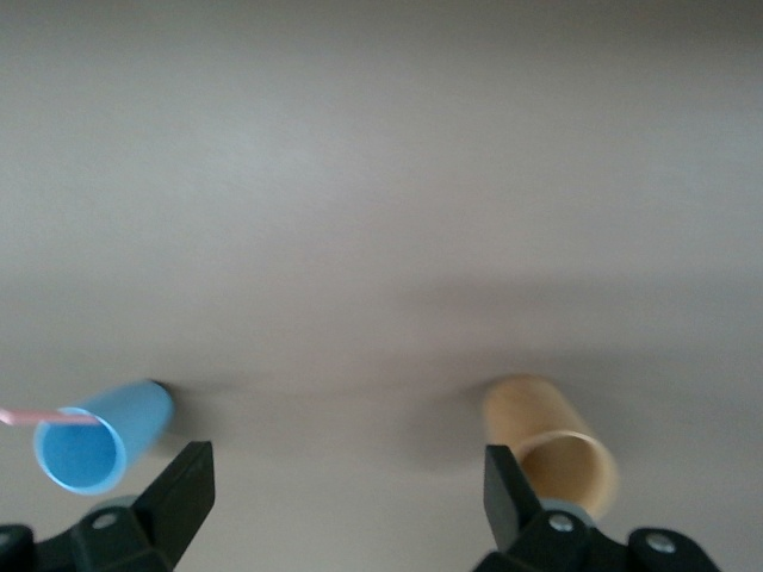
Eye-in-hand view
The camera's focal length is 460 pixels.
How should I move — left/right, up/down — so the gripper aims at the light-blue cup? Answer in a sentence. The alignment correction needed for the light-blue cup in the gripper's frame is 27.2cm left and 13.4cm down.
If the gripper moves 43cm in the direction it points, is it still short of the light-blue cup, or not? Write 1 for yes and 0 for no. 0
